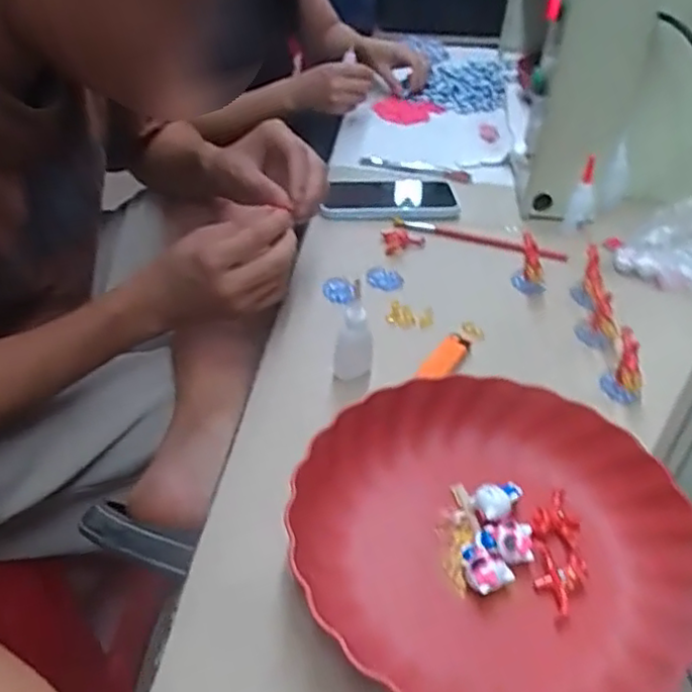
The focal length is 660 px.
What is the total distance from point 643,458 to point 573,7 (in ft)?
1.495

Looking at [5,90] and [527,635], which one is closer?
[527,635]

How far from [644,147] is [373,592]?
62.6 cm

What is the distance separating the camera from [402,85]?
1099mm

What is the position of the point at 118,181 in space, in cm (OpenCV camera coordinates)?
(-27.7, -20.0, 81.3)

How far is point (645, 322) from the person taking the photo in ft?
2.206

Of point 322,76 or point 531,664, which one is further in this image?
point 322,76

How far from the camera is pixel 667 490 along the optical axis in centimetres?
42.0

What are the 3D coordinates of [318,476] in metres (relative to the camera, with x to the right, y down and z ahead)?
(-0.017, 0.084, 0.423)

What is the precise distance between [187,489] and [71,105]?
0.344 metres

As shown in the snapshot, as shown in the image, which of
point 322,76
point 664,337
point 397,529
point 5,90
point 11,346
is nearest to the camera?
point 397,529

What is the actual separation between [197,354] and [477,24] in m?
1.084

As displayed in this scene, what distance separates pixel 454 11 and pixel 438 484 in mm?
1194

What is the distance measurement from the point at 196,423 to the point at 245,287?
0.399 feet

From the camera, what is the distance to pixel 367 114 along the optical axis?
1.021m

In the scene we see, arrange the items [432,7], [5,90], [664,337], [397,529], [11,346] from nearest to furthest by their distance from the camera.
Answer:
[397,529]
[5,90]
[11,346]
[664,337]
[432,7]

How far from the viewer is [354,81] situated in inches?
36.65

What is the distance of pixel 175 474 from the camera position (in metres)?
0.525

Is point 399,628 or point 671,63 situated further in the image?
point 671,63

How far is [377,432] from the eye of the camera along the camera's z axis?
460mm

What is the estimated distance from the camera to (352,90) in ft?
3.094

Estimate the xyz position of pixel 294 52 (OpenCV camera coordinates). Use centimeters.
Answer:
(-9.8, -56.0, 127.0)

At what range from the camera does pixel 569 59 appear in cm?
68.1
